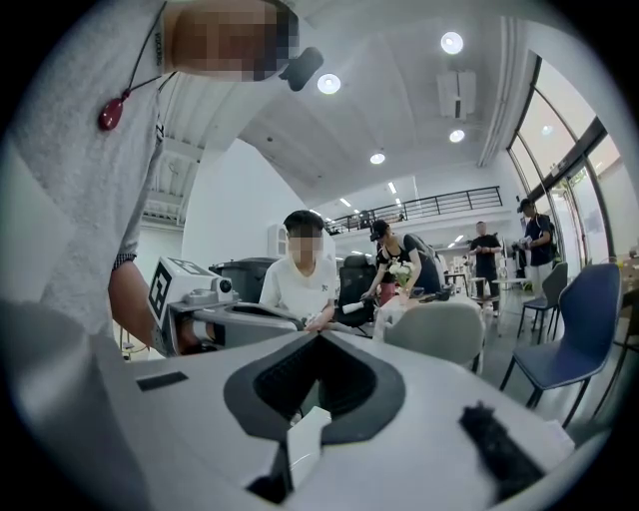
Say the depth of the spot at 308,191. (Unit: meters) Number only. 6.92
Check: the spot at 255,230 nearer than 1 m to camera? Nope.
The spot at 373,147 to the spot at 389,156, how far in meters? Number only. 0.81
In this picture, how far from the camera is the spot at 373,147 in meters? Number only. 4.53
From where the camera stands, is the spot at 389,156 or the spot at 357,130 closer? spot at 357,130
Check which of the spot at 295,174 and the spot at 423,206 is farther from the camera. spot at 295,174
